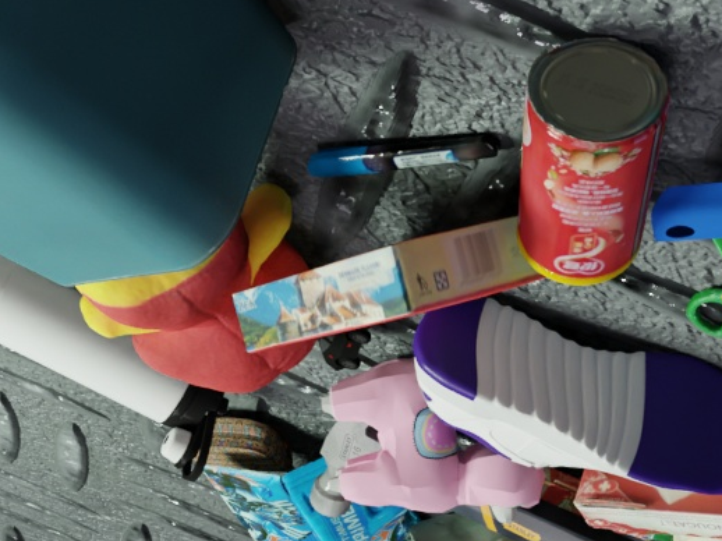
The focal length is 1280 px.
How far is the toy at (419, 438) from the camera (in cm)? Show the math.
Edges: (338, 477), (544, 477)
Real size across the line of sight ≈ 15.0 cm
Size in the image = 544 − 338 = 206 px
Depth = focal length × real size / size in the image = 1280 × 15.0 / 206 = 93.2 cm
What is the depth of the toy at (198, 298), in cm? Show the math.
Edges: (82, 316), (291, 202)
Real size across the line of sight ≈ 15.1 cm
Size in the image = √((291 − 82)² + (316 − 202)²) = 238 px
Depth = focal length × real size / size in the image = 1280 × 15.1 / 238 = 81.2 cm
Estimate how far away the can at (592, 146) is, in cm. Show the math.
Edges: (604, 37), (576, 285)
Real size across the line of sight ≈ 12.5 cm
Size in the image = √((604 − 576)² + (285 − 37)²) = 250 px
Depth = focal length × real size / size in the image = 1280 × 12.5 / 250 = 64.0 cm
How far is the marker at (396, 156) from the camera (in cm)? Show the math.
Edges: (307, 163), (508, 142)
Real size across the line of sight ≈ 11.5 cm
Size in the image = √((508 − 307)² + (163 − 142)²) = 202 px
Depth = focal length × real size / size in the image = 1280 × 11.5 / 202 = 72.9 cm
